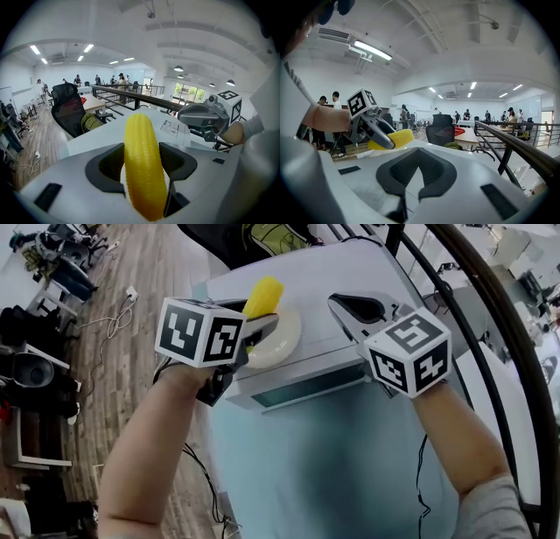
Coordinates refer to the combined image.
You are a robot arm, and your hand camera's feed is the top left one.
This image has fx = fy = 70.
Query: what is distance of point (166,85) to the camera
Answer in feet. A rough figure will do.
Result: Approx. 20 ft
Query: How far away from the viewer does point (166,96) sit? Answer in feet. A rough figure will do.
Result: Approx. 21 ft
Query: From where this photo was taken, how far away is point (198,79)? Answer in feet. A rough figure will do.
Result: Approx. 15 ft
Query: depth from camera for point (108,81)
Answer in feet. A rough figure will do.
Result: Approx. 20 ft
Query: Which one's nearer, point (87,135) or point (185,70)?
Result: Point (87,135)
